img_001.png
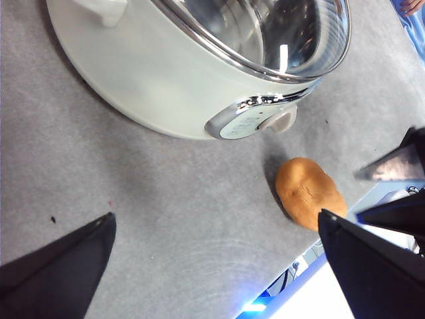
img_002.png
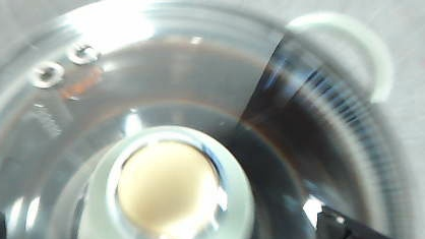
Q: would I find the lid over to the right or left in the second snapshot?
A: Left
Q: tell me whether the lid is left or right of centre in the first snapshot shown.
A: Right
